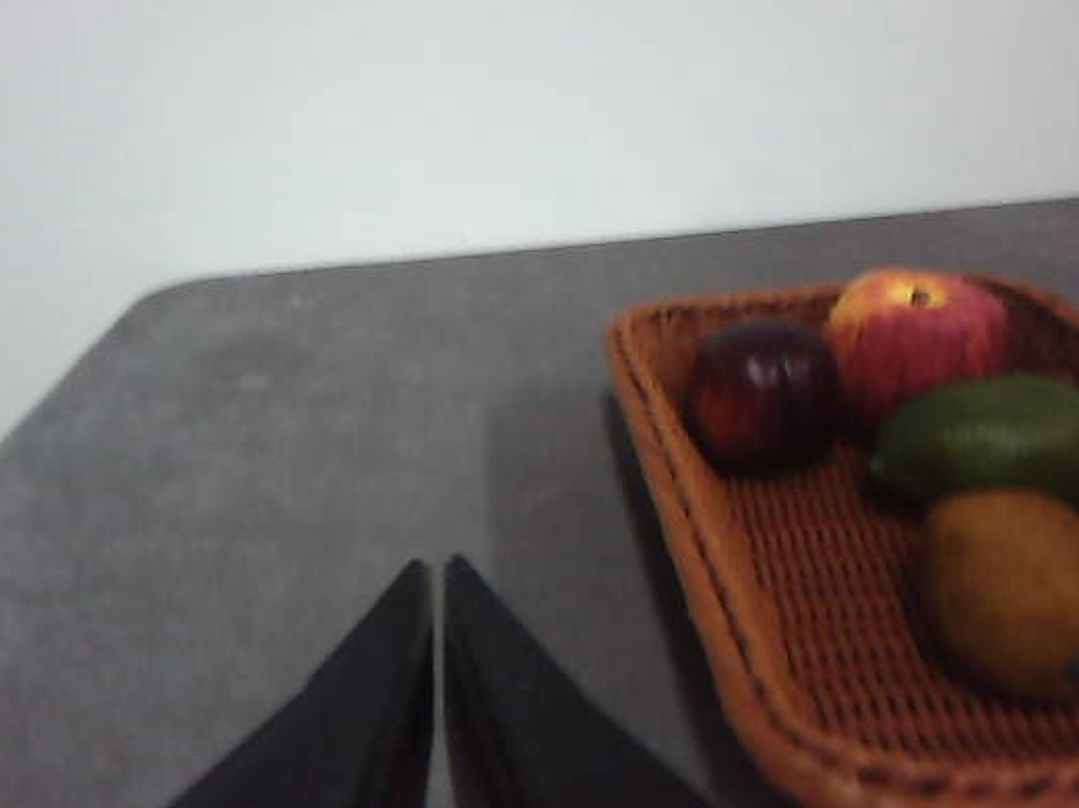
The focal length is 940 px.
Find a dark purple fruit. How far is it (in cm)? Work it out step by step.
Pixel: (759, 393)
Edge pixels: (747, 320), (773, 467)
Apparent span = sqrt((773 - 747)**2 + (467 - 320)**2) = 149 px
True span ~ 6.1 cm
Depth = focal length * true span / apparent span = 940 * 6.1 / 149 = 38.5 cm
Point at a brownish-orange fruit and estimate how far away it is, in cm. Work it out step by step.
Pixel: (1003, 592)
Edge pixels: (1000, 490), (1000, 689)
Apparent span = 689 - 490 = 199 px
True span ~ 6.1 cm
Depth = focal length * true span / apparent span = 940 * 6.1 / 199 = 28.8 cm
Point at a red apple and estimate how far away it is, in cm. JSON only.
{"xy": [910, 335], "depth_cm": 37.2}
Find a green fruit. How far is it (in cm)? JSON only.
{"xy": [984, 437], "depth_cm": 32.9}
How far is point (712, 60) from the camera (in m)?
0.688
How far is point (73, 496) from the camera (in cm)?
46.3
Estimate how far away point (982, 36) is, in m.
0.683
